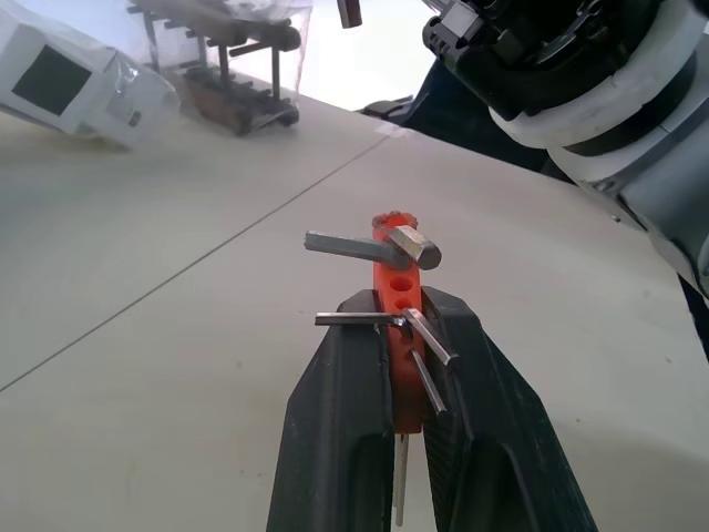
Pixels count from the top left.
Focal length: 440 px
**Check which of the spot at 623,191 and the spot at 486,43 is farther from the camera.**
spot at 623,191

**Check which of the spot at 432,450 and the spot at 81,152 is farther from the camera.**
spot at 81,152

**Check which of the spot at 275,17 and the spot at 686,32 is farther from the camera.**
spot at 275,17

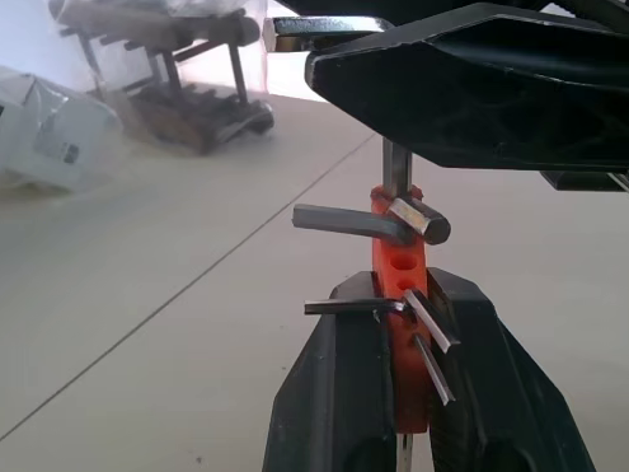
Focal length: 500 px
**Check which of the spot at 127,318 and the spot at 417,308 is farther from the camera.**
spot at 127,318

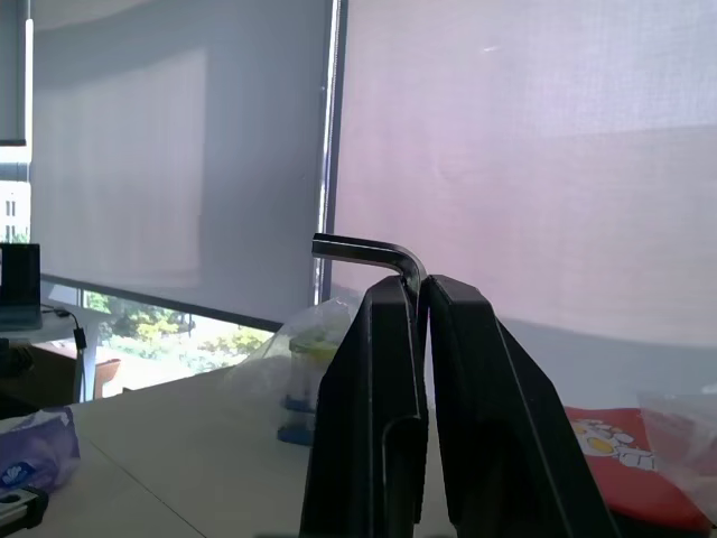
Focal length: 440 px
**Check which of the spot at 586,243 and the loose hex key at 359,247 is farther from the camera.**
spot at 586,243

